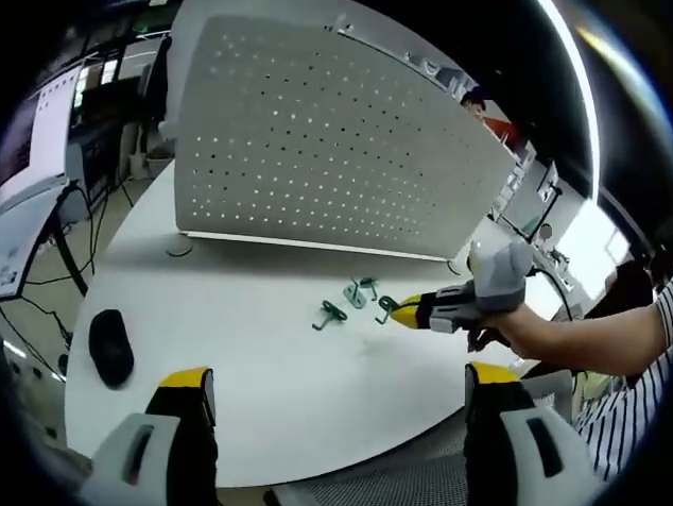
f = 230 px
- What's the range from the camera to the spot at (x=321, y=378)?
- Roughly 9.8 inches.
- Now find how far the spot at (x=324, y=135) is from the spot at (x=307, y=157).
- Roughly 1.7 inches.
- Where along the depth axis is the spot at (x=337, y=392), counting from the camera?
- Roughly 9.5 inches.
